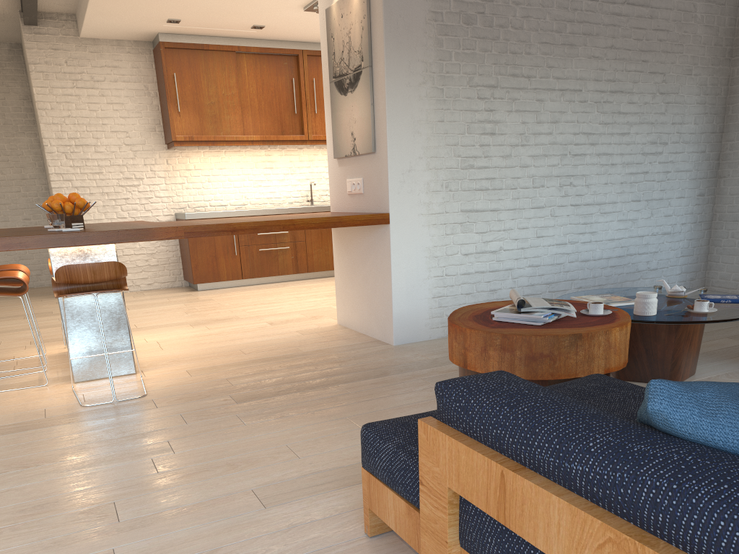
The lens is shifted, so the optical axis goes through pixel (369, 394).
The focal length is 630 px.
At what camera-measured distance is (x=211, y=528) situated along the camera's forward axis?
2.13 meters

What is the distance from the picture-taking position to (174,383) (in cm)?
384

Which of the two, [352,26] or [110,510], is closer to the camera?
[110,510]

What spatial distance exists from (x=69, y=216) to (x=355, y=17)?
2.25 metres

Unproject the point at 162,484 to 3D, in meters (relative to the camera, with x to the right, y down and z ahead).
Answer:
(-0.82, 0.35, 2.48)

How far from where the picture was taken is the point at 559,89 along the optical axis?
15.1ft

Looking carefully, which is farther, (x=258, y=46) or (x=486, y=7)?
(x=258, y=46)

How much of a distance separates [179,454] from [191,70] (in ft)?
19.6

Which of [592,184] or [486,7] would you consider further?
[592,184]

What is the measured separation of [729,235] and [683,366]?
9.80ft

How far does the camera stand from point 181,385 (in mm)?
3783

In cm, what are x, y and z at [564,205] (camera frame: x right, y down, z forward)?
(152, -146, 489)

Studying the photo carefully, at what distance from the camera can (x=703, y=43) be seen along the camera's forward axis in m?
5.11

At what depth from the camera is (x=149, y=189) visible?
7614 millimetres

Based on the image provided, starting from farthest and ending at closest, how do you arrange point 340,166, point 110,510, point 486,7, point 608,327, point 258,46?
point 258,46
point 340,166
point 486,7
point 608,327
point 110,510

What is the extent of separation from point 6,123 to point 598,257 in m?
7.54

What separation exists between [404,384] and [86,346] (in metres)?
1.99

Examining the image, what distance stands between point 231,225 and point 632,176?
3.35 metres

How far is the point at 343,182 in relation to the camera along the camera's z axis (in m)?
4.79

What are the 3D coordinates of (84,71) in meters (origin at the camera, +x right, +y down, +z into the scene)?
(-3.18, -3.60, 7.01)

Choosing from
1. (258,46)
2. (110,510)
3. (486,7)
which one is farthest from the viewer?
(258,46)

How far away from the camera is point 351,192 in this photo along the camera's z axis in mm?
4671

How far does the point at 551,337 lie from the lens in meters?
2.68
